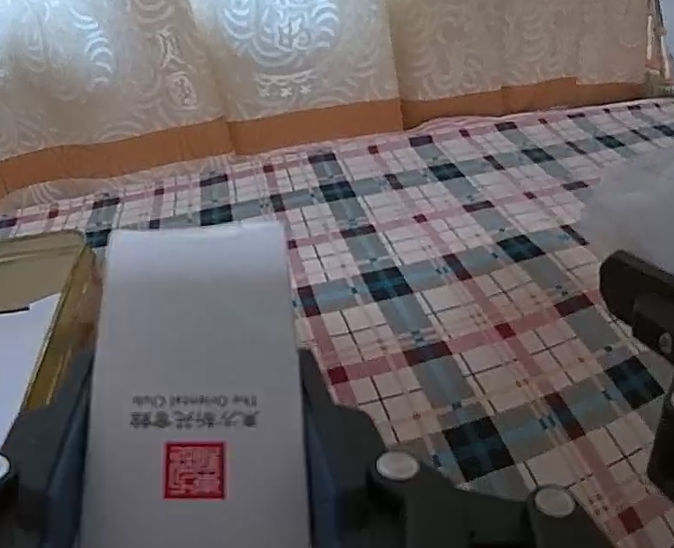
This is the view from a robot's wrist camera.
Seen from the camera, point (630, 220) lies at a depth of 0.140 metres.
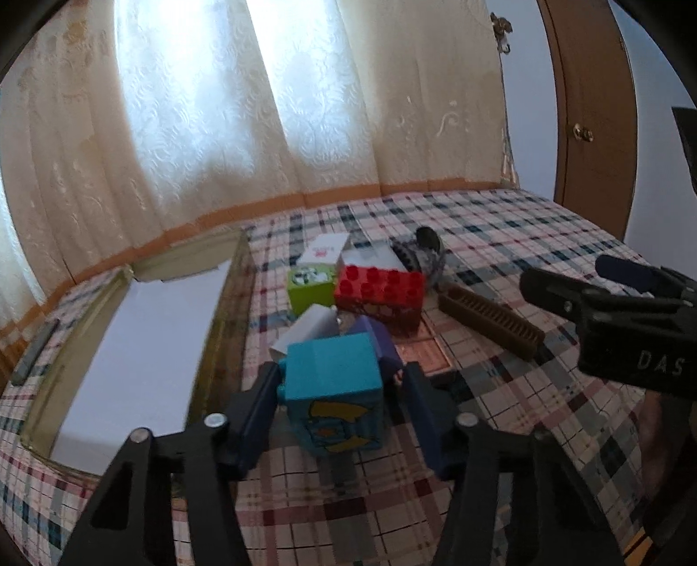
Seen from the camera, point (550, 390) lies at a depth of 0.137 metres.
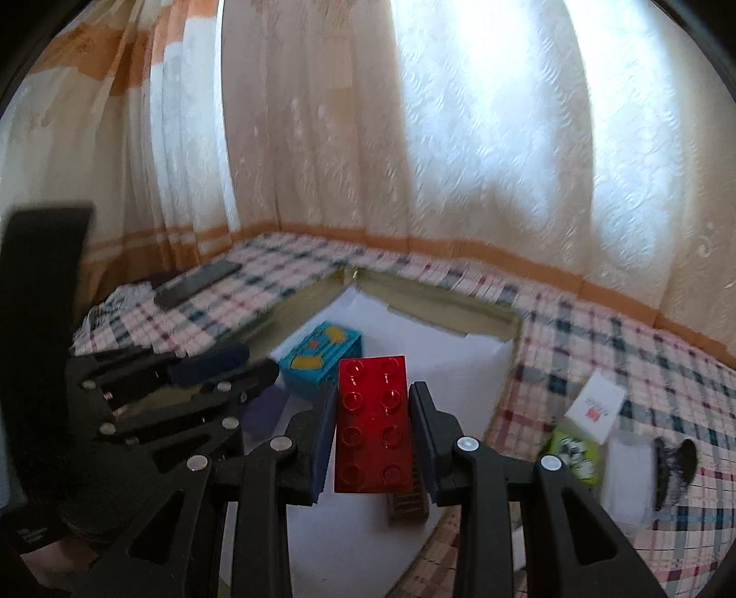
Seen from the camera, point (323, 85) lies at a depth of 0.349 metres.
